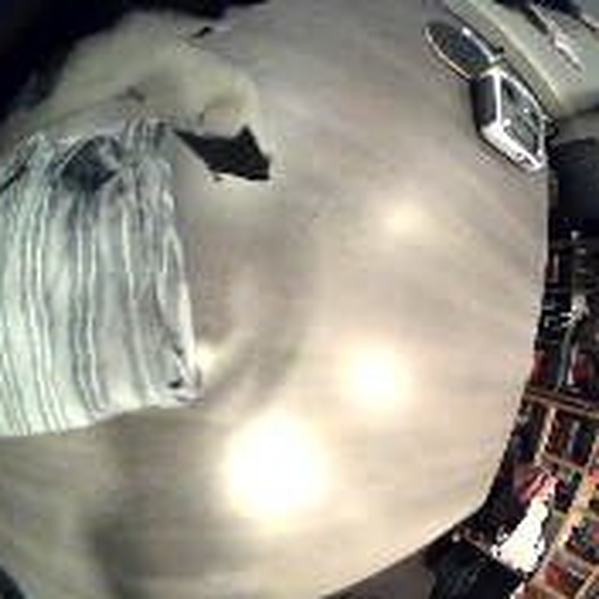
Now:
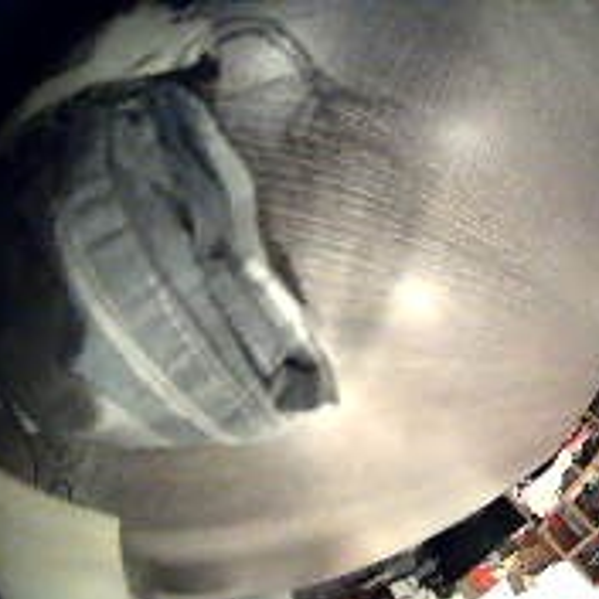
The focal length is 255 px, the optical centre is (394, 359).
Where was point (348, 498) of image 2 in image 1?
[241, 517]
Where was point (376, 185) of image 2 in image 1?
[215, 337]
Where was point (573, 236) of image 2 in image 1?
[372, 326]
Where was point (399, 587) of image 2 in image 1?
out of view
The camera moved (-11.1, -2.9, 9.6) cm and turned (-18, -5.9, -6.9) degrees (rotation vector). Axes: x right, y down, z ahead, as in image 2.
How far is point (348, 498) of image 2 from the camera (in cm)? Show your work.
Same point in image 1: (241, 517)
Lens distortion: too large to triangulate
Estimated depth: about 16.2 cm
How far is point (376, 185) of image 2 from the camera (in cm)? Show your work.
Same point in image 1: (215, 337)
Lens distortion: too large to triangulate
Estimated depth: about 7.8 cm
